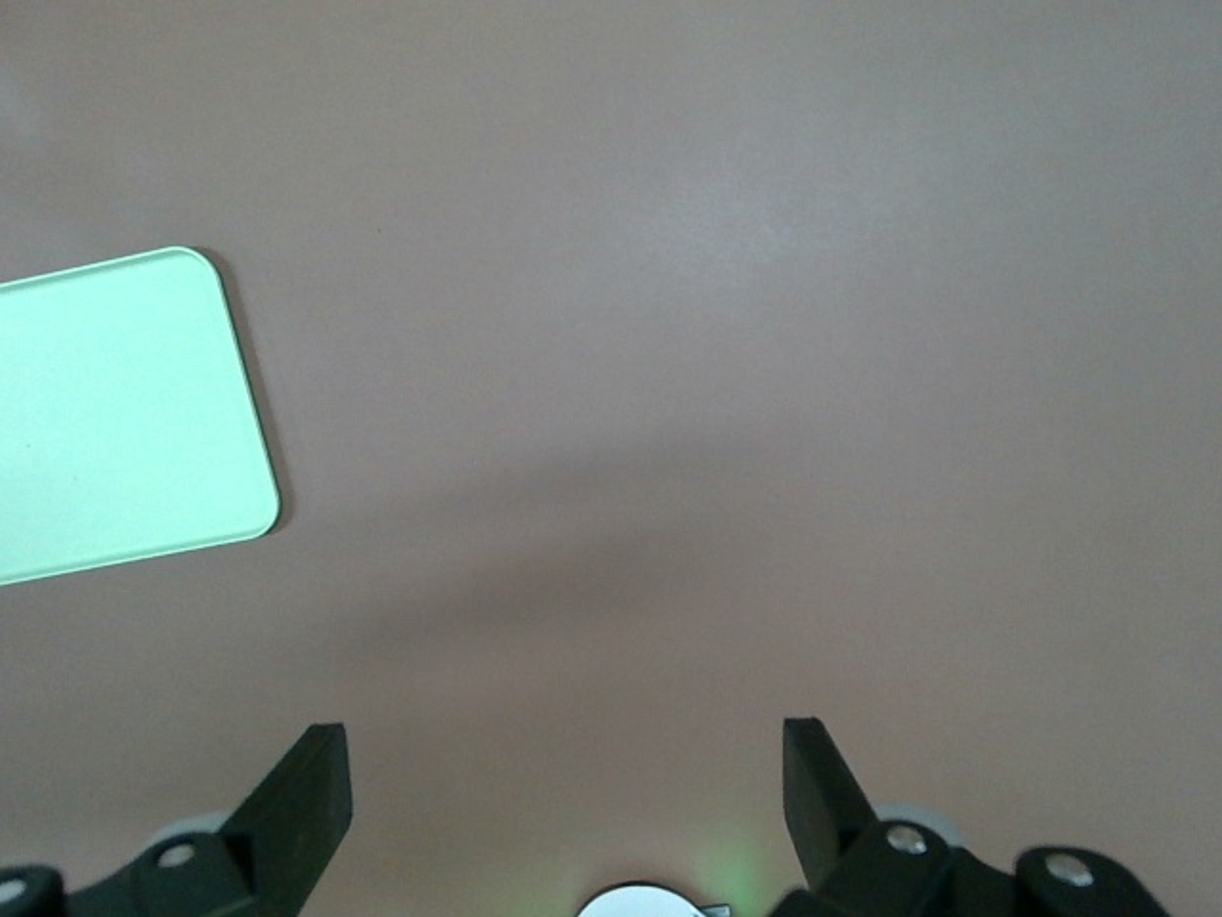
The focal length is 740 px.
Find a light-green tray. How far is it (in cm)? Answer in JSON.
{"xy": [134, 453], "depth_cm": 67.9}
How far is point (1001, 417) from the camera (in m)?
0.630
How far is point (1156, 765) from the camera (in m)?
0.678
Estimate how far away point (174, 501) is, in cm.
68.6
